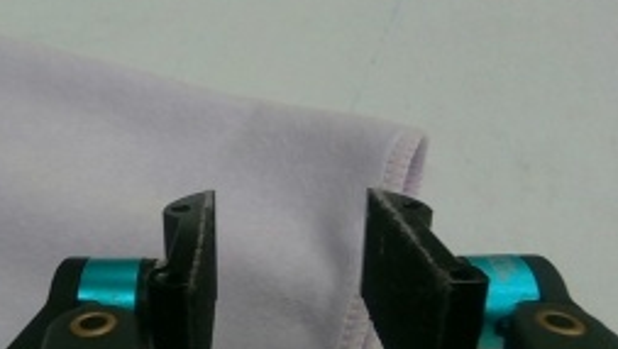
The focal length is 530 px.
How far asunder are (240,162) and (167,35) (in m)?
0.079

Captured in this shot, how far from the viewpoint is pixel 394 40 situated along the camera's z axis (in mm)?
231

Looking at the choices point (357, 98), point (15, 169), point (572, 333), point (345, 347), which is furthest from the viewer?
point (357, 98)

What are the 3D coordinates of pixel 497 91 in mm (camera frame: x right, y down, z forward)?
(70, -31, 214)

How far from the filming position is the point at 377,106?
204 mm

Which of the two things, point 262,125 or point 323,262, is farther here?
point 262,125

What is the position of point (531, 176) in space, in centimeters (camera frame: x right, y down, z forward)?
(7.2, 0.1, 18.7)

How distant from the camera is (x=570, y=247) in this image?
0.169m

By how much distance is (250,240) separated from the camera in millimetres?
160

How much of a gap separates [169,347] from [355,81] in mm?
158

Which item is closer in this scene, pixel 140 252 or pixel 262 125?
pixel 140 252

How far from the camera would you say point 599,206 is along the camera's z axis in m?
0.181

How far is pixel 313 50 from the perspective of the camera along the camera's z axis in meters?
0.223

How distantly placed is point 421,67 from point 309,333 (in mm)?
123

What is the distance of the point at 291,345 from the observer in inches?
5.48

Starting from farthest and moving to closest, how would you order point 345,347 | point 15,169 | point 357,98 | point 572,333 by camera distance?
point 357,98 → point 15,169 → point 345,347 → point 572,333

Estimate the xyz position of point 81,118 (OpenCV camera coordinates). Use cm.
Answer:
(-8.3, -2.1, 18.8)

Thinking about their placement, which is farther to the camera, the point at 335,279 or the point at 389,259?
the point at 335,279

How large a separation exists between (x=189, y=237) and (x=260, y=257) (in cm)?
7.9

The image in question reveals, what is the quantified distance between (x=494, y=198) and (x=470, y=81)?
0.057 meters

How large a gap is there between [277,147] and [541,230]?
0.087 meters

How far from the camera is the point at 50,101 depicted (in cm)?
19.3

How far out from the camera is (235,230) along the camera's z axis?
161mm
